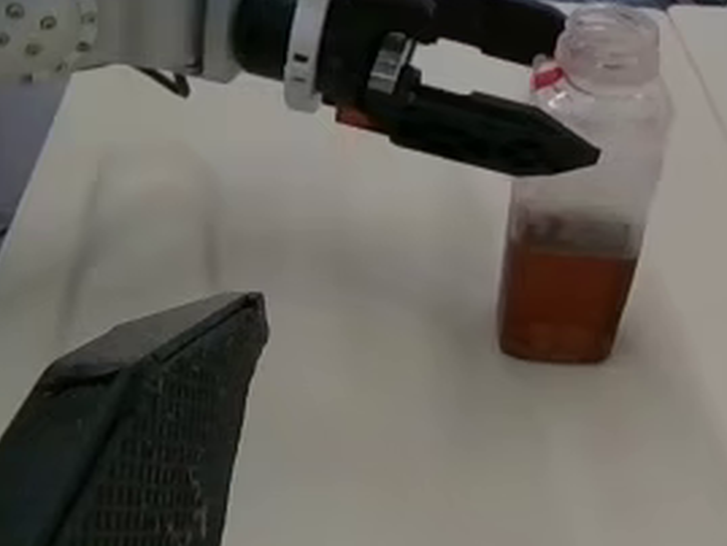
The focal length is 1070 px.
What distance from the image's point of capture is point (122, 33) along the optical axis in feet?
1.26

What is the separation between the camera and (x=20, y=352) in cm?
43.3

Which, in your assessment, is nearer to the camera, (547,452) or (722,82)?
(547,452)

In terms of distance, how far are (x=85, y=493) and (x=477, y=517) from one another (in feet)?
1.07

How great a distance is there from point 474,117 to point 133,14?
0.12 m

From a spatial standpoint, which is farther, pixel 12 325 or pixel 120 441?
pixel 12 325

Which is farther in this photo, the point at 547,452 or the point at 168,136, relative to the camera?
the point at 168,136

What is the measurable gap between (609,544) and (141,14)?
24.9 centimetres

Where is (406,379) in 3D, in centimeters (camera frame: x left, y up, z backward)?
(-1.8, -4.3, -42.9)

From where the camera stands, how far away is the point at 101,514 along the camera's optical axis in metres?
0.07

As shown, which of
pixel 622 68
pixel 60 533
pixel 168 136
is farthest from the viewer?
pixel 168 136

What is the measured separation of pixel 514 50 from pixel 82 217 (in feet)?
0.69

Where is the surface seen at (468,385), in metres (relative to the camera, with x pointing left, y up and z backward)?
(-0.043, -0.045, -0.428)

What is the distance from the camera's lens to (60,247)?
483 mm

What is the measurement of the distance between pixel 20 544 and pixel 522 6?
1.227 feet

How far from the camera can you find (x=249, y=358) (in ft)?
0.34

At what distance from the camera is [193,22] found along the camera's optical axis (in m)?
0.39

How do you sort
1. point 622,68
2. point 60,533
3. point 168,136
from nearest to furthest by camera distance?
point 60,533, point 622,68, point 168,136

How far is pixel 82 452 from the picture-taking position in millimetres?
71

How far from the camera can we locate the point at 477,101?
370mm

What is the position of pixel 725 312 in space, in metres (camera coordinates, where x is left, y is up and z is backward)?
(-0.164, -0.018, -0.466)

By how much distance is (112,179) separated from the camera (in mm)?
520
